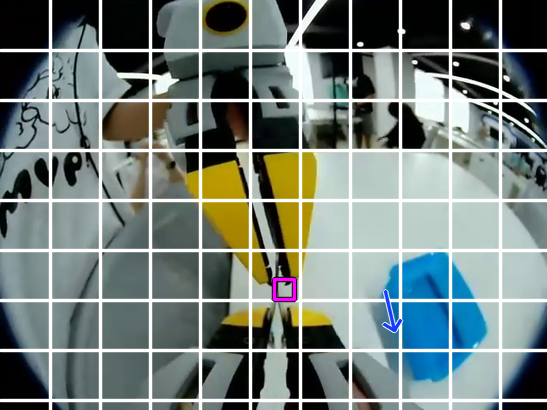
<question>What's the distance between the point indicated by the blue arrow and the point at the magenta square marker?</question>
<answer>My estimate is 17.5 cm.</answer>
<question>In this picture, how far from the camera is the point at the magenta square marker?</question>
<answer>25.2 cm.</answer>
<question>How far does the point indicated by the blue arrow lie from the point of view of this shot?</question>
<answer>Looks like 16.9 cm.</answer>
